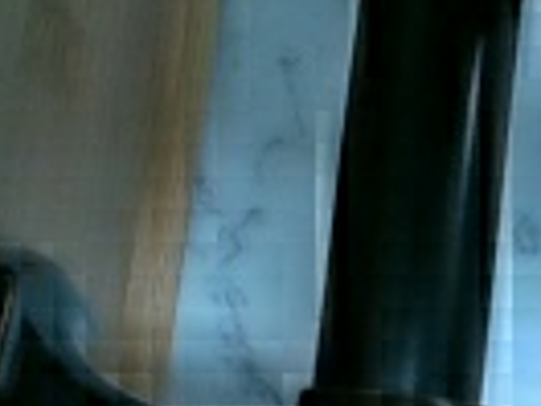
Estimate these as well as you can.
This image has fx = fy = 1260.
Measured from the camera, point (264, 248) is 23.2 centimetres away.
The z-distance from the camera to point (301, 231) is 23.2 centimetres.
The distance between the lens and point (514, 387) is 22.0 centimetres.
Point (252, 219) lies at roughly 23.3 centimetres from the camera.
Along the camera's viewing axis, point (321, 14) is 23.8 centimetres out.
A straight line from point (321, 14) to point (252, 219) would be 4.1 centimetres long.
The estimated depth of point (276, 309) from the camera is 23.0 centimetres.
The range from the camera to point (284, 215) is 23.3 centimetres.
